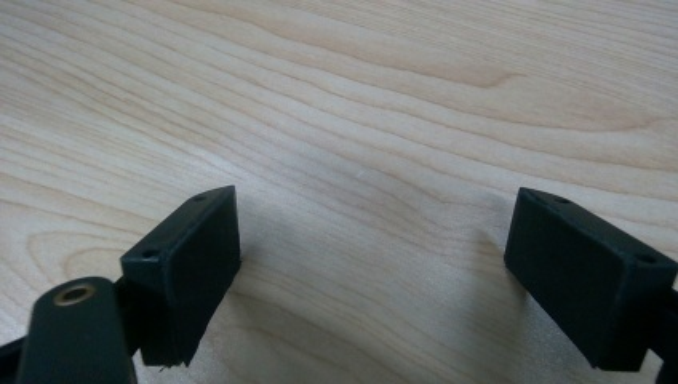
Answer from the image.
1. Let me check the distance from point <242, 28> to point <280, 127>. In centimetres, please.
As the crow flies, point <242, 28> to point <280, 127> is 5.9 cm.
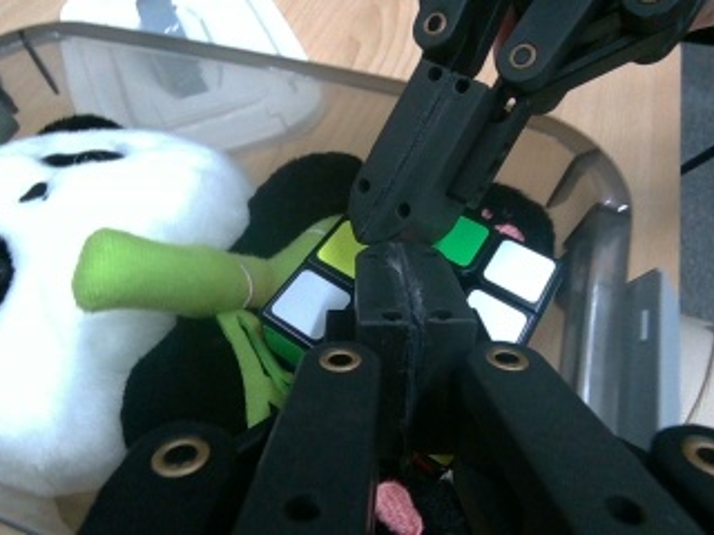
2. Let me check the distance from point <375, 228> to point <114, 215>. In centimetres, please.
As the crow flies, point <375, 228> to point <114, 215> is 8.6 cm.
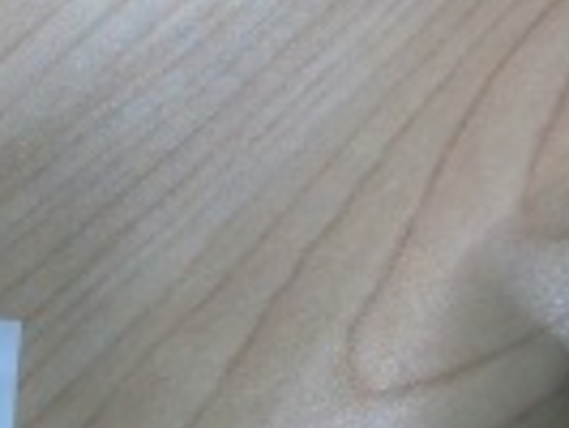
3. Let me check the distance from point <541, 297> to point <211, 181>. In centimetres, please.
As the crow flies, point <541, 297> to point <211, 181> is 3.7 cm.
